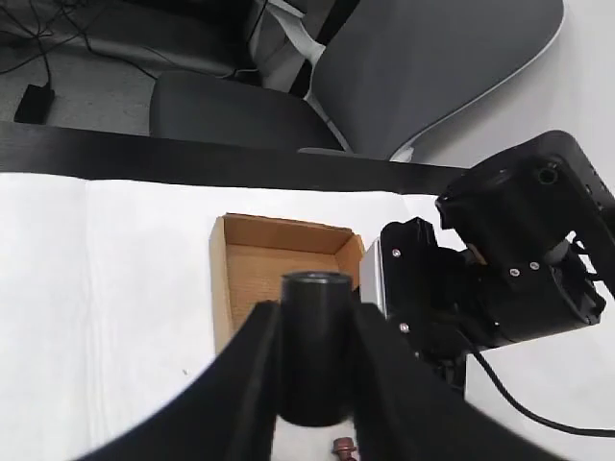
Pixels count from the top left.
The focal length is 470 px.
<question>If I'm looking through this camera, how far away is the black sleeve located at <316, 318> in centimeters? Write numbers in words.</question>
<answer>Eleven centimetres</answer>
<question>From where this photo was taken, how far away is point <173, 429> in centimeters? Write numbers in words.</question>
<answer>Seven centimetres</answer>
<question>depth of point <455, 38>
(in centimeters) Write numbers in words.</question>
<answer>Ninety-four centimetres</answer>
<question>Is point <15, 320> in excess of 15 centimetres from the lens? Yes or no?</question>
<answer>Yes</answer>
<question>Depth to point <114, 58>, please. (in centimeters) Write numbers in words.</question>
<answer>One hundred eighty centimetres</answer>
